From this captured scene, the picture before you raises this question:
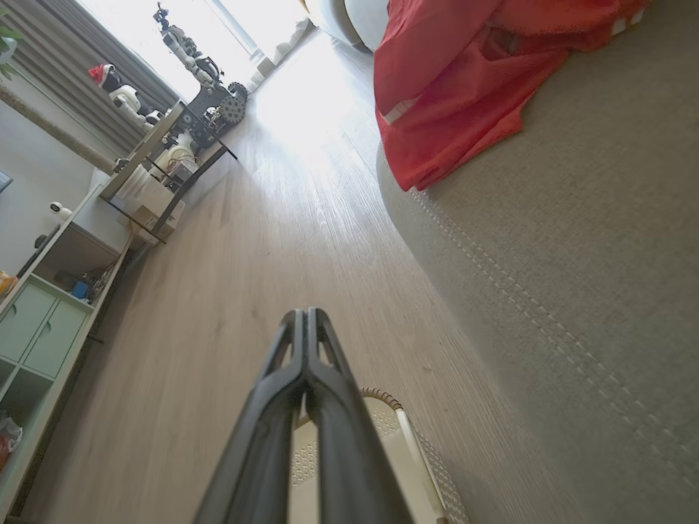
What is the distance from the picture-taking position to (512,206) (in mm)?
248

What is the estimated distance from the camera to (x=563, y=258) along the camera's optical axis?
0.697ft

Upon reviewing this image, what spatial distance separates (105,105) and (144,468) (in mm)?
3306

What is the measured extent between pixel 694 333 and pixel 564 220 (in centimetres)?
8.0

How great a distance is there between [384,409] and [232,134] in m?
2.82

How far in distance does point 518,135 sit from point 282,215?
3.642ft

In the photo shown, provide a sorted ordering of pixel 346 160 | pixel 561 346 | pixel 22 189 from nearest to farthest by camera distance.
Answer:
1. pixel 561 346
2. pixel 346 160
3. pixel 22 189

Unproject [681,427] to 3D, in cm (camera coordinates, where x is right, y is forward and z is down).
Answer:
(13.4, 16.0, 6.7)

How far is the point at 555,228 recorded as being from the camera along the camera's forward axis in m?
0.22

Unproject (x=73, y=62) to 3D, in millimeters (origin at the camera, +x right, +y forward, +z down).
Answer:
(-2362, 2779, -1718)

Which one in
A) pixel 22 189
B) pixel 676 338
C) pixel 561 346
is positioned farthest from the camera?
pixel 22 189

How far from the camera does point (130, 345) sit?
155.2cm

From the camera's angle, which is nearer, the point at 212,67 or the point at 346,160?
the point at 346,160

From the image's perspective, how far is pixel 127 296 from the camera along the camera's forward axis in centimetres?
206.4

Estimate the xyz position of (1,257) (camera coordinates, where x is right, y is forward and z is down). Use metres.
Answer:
(-1.913, 1.741, -0.026)

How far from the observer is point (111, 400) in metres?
1.34

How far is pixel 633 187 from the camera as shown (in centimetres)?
19.9

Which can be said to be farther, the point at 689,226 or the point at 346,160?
the point at 346,160

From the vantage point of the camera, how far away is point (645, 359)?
6.82 inches

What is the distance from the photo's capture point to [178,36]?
264.9 centimetres

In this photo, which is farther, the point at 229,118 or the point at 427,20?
the point at 229,118

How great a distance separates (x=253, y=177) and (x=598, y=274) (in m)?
1.77

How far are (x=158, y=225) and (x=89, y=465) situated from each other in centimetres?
141.8
